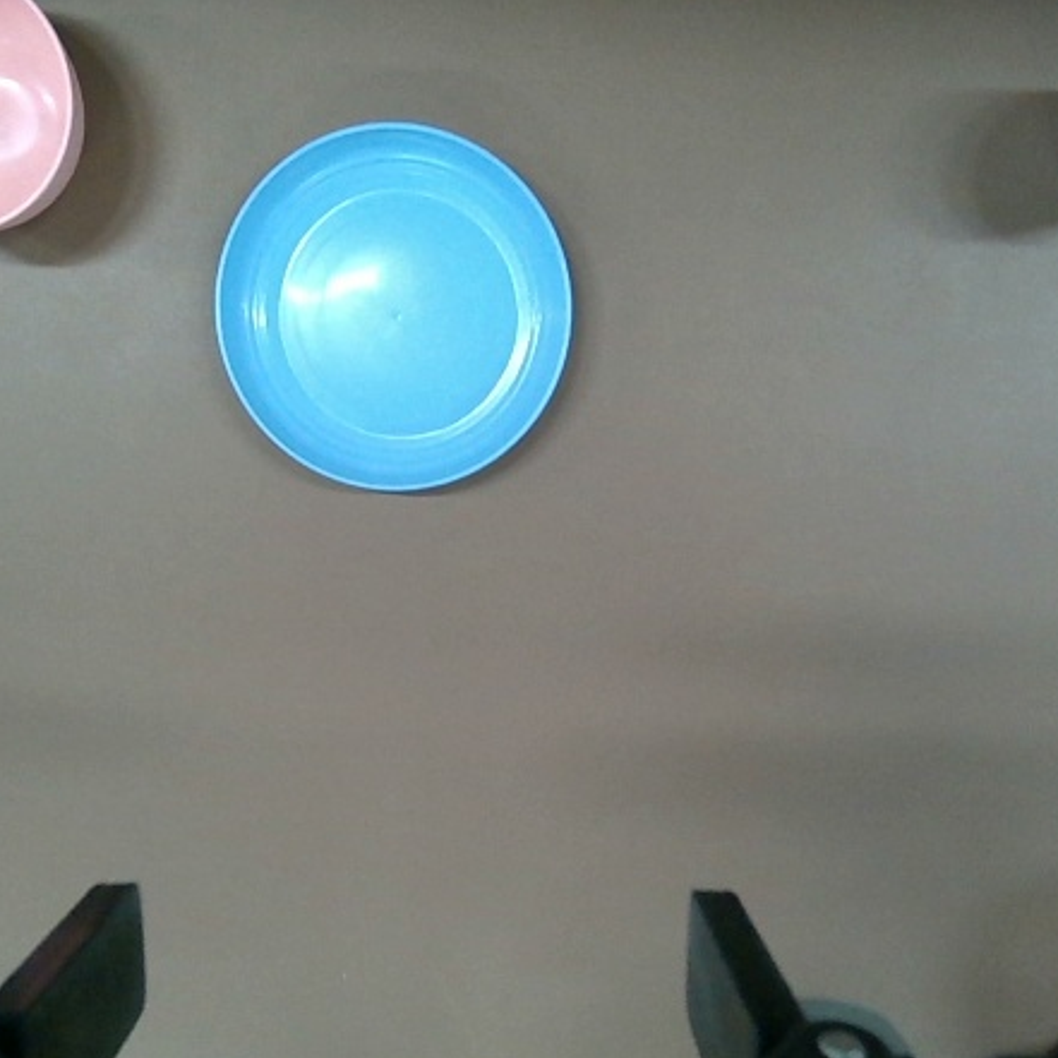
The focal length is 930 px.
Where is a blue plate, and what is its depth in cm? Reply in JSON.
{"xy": [394, 308], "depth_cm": 53.0}
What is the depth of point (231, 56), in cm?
51.6
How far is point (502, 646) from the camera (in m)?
0.569
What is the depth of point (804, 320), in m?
0.532
